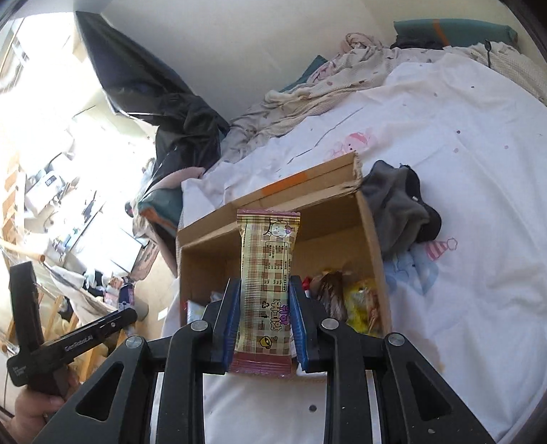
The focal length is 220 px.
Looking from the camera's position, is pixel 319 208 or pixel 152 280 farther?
pixel 152 280

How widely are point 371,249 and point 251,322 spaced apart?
12.6cm

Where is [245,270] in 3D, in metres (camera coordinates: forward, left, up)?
(0.127, 0.016, -0.029)

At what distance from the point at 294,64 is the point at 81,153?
290.1cm

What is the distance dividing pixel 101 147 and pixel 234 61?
2432 millimetres

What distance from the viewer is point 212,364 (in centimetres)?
6.4

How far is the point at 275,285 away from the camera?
4.80 inches

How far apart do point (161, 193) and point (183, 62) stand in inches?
53.40

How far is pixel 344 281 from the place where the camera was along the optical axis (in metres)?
0.266

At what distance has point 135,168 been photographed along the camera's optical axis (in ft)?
9.113

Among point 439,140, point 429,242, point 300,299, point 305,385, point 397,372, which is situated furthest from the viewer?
point 439,140

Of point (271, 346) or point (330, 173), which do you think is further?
point (330, 173)

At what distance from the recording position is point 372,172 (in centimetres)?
32.8

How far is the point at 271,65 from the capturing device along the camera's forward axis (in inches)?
52.64

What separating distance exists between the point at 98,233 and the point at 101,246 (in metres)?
0.161

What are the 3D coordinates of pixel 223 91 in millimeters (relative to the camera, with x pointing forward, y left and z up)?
(1455, 372, 1005)

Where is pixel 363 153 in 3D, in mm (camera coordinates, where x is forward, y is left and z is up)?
(455, -204, 156)

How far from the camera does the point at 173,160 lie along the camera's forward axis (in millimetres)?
743

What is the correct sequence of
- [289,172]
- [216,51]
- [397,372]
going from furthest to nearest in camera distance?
[216,51], [289,172], [397,372]

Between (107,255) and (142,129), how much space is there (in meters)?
2.197

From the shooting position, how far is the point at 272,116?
1101 millimetres

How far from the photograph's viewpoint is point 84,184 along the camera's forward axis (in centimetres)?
206.1

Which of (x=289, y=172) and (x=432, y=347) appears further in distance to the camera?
(x=289, y=172)
